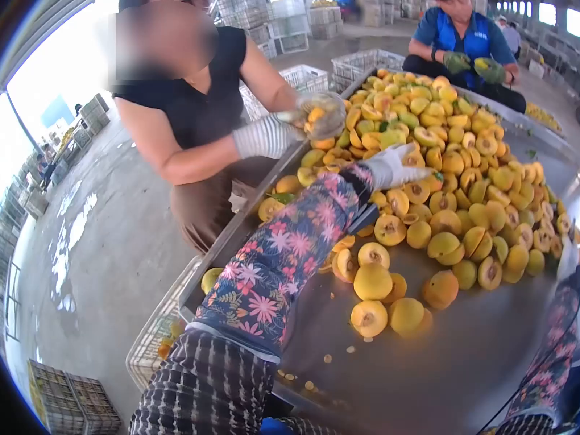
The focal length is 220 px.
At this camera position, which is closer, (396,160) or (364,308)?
(364,308)

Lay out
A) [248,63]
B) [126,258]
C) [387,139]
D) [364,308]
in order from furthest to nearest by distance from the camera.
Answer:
[126,258], [248,63], [387,139], [364,308]

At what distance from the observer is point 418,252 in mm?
393

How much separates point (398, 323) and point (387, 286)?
0.214 feet

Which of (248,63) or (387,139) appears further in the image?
(248,63)

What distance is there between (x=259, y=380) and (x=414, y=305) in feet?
0.84

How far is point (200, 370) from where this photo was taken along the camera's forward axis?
0.420 ft

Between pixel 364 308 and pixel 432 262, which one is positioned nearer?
pixel 364 308

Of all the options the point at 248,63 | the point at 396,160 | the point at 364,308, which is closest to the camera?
the point at 364,308

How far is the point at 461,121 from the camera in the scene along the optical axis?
1.406 ft

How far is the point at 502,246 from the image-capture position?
276 millimetres

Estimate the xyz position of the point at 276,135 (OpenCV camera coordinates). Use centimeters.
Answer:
(-2.7, -15.4, 40.3)

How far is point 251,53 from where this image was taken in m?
0.47

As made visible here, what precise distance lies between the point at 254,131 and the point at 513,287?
612 millimetres

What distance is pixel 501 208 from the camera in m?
0.29

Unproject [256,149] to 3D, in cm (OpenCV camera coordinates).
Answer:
(-6.8, -13.3, 42.3)

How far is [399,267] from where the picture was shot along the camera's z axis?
40.2 centimetres

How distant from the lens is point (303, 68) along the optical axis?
1.34 m

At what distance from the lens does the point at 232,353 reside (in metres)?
0.15

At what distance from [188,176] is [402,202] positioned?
0.46 meters

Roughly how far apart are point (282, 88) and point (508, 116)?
3.225ft

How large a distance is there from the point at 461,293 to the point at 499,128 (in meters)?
0.49

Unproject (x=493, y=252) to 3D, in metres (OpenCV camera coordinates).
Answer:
(0.379, 0.069, 0.285)
